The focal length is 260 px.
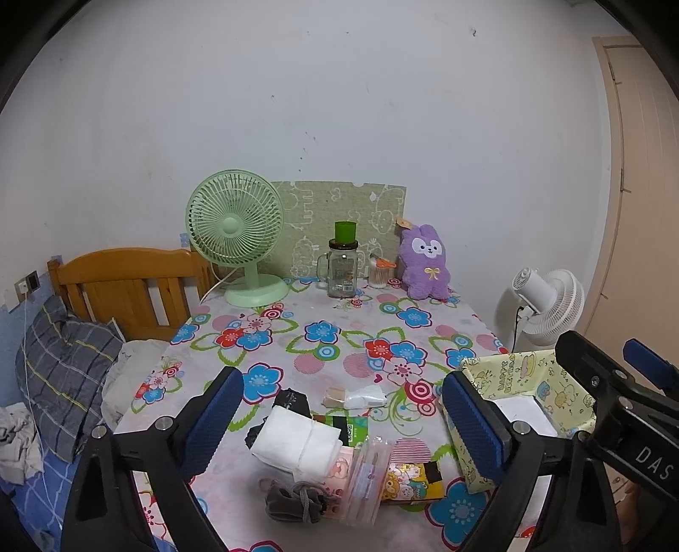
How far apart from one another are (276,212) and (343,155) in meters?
0.287

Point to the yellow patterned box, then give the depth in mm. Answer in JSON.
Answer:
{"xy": [530, 390], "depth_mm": 334}

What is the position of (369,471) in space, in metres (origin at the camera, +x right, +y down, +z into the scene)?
(0.028, 0.179, 0.224)

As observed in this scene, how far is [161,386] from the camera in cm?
34.9

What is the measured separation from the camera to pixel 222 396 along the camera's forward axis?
0.091 metres

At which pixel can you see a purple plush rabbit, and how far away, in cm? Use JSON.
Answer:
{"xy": [425, 263], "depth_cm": 66.5}

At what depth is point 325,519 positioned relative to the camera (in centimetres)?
20.1

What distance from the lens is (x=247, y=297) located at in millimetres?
609

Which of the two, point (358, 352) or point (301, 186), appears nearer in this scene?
point (358, 352)

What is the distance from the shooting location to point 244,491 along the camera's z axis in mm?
223

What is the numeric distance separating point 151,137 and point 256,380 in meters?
0.785

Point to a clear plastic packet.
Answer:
(366,480)

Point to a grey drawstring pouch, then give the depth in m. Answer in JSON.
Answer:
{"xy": [294, 500], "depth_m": 0.183}

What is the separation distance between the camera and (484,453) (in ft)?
0.221

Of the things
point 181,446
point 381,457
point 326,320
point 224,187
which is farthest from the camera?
point 326,320

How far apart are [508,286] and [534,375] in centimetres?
65.0

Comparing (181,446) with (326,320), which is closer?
(181,446)

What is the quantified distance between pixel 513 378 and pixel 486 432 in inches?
13.16

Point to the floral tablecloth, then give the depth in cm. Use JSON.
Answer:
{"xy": [323, 335], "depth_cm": 51.7}

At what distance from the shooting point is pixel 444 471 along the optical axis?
0.835ft

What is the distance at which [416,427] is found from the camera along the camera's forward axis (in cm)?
32.2

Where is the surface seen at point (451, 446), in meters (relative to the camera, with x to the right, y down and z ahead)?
(0.146, 0.200, 0.287)
